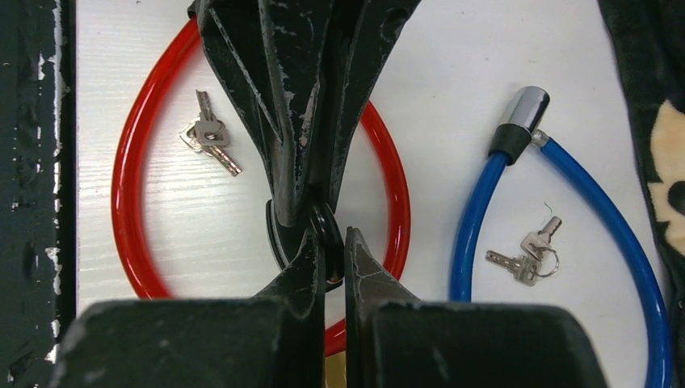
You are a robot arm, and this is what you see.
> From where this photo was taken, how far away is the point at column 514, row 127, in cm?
24.0 cm
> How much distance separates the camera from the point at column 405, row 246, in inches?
8.6 in
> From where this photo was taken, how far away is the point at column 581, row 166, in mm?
259 mm
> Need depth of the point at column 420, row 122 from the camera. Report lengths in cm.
24.8 cm
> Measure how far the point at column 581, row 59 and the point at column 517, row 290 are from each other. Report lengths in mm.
212 mm
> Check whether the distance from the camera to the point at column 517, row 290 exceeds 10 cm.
Yes
